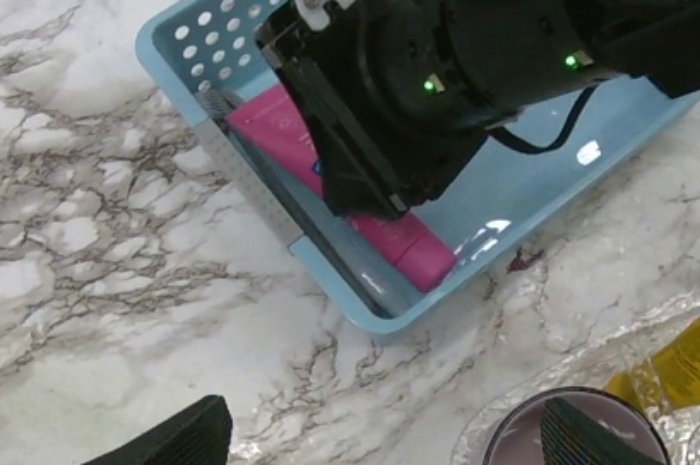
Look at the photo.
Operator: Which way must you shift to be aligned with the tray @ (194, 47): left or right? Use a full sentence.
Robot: In the photo, the tray @ (194, 47) is found to the left of the gripper.
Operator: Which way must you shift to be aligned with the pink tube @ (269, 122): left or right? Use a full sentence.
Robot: In the photo, the pink tube @ (269, 122) is found to the left of the gripper.
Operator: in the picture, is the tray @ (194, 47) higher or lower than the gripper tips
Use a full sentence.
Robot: The tray @ (194, 47) is higher in the picture.
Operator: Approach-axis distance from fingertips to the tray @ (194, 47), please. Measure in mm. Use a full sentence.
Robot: The remaining forward travel before the fingers are even with the tray @ (194, 47) is 280 mm.
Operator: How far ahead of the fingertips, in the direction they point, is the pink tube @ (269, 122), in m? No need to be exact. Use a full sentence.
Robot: To be level with the pink tube @ (269, 122), the gripper must still advance 0.25 m.
